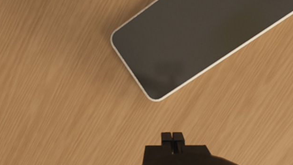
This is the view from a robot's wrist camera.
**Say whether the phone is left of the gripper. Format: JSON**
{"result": false}

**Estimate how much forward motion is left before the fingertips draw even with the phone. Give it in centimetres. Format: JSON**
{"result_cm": 2.3}

